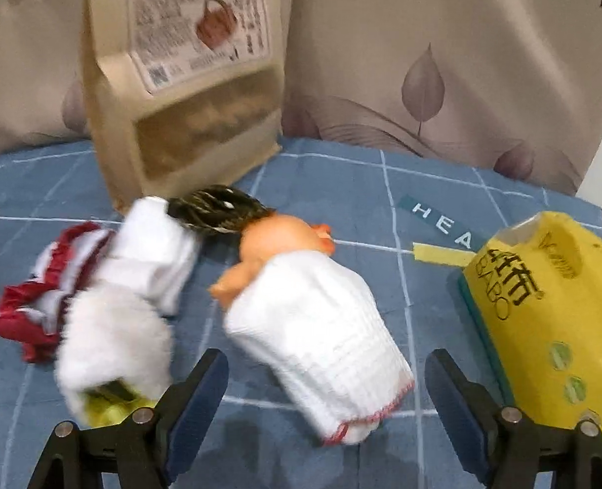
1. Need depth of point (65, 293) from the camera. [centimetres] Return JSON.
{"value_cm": 13.2}
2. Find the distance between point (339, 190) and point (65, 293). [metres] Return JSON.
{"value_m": 0.229}
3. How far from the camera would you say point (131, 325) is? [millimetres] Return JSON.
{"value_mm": 125}
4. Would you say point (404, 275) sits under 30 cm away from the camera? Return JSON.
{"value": true}
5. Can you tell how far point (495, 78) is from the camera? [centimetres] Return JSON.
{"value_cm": 25.1}
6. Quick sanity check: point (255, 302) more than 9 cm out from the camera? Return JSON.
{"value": true}
